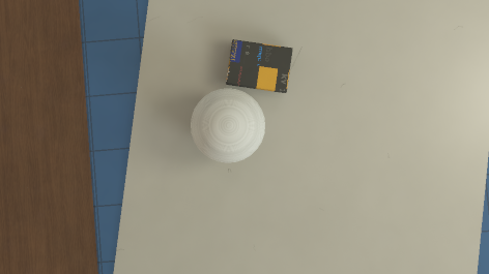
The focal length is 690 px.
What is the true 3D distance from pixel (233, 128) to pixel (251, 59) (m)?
0.08
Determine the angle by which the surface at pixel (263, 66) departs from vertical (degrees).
90
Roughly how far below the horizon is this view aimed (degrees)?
87
